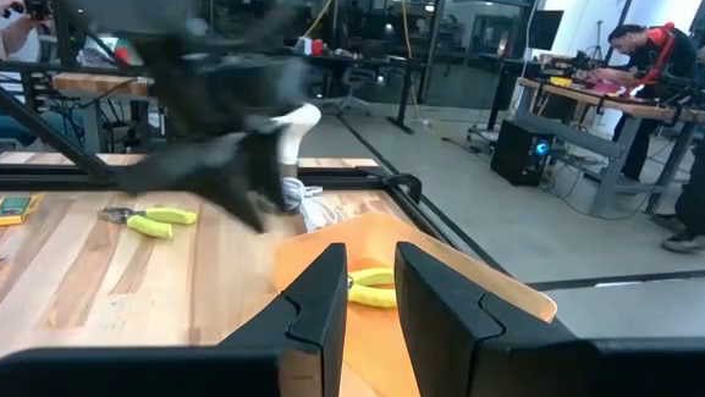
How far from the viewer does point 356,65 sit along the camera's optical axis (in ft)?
14.314

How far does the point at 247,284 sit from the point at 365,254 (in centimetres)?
16.6

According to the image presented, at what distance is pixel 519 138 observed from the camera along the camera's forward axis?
131.28 inches

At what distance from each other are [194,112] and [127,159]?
0.583 meters

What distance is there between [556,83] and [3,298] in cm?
377.1

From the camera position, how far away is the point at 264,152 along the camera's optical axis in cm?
30.6

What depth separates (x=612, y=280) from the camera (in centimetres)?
220.2

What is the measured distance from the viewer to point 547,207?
9.937ft

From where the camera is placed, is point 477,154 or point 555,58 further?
point 477,154

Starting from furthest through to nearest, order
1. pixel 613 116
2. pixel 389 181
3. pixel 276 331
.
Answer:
pixel 613 116 > pixel 389 181 > pixel 276 331

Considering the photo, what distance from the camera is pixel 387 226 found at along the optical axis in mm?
540

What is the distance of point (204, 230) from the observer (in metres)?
0.575

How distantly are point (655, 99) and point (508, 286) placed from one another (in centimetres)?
298.8

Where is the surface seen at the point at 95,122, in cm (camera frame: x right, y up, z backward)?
(-99.6, 29.4, -150.3)

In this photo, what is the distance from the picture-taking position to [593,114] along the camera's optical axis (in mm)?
3268

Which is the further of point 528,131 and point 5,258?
point 528,131

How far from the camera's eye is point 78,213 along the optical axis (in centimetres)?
57.1

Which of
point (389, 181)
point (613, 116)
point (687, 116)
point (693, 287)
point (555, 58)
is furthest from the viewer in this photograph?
point (555, 58)

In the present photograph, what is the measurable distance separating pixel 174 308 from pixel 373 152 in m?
3.327

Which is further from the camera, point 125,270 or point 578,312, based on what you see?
point 578,312

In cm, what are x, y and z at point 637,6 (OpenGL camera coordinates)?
(251.1, 169.2, -354.9)

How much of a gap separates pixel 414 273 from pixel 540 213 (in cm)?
312.3

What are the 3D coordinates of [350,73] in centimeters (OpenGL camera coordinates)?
(-3.2, 144.2, -460.5)
